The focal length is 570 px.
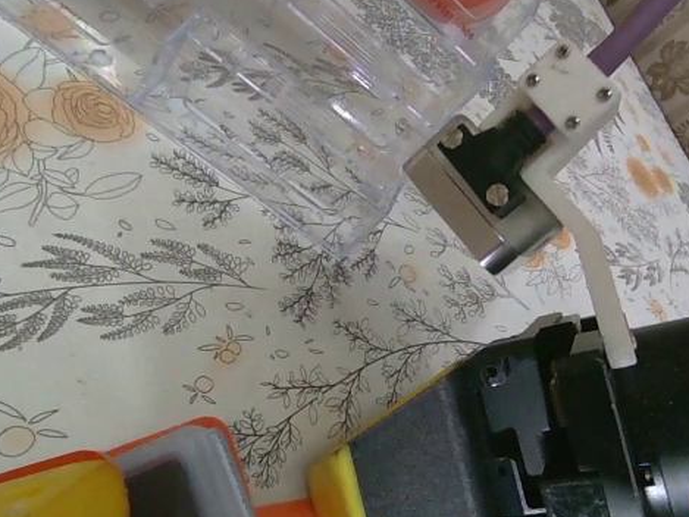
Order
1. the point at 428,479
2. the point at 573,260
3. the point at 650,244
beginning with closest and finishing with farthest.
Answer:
1. the point at 428,479
2. the point at 573,260
3. the point at 650,244

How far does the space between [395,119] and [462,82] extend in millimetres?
80

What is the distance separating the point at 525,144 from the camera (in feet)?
0.447

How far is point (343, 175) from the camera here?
0.875 ft

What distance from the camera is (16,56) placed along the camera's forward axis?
205mm

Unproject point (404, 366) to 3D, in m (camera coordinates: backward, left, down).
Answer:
(-0.234, -0.025, 0.045)

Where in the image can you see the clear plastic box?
[260, 99]

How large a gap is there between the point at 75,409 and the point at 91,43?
137mm

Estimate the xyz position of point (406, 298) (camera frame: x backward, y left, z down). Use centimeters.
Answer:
(-25.2, -2.8, 1.8)

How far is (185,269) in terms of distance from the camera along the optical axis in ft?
0.663

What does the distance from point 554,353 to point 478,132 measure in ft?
0.193

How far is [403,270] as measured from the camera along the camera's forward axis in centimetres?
25.9

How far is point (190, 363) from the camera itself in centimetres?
18.7

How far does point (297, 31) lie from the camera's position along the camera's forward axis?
289 millimetres

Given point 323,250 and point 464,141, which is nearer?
point 464,141

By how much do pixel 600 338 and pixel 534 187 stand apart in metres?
0.040

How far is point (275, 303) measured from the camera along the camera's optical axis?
21.5cm

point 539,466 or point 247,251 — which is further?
point 247,251
